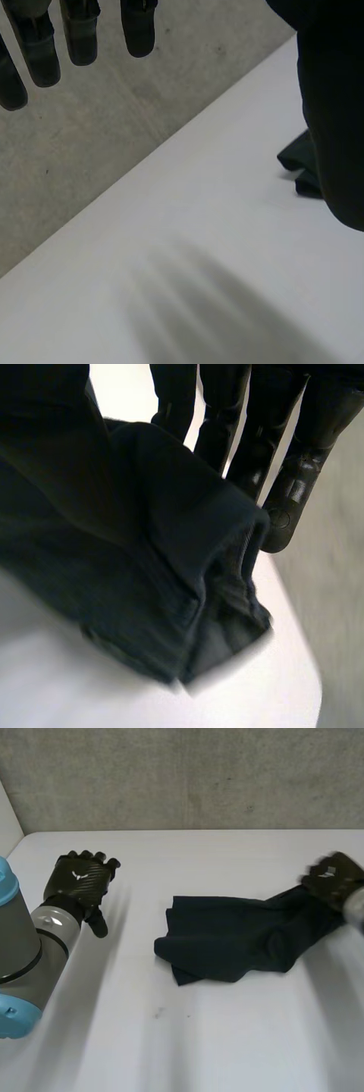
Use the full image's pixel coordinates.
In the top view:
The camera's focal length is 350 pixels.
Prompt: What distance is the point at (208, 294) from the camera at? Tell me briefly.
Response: The camera is 0.377 meters from the point at (208, 294).

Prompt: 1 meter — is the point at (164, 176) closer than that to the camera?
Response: Yes

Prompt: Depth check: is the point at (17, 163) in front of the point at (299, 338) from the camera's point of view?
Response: No

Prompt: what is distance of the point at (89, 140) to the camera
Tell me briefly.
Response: The camera is 0.646 meters from the point at (89, 140).

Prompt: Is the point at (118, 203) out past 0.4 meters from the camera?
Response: Yes

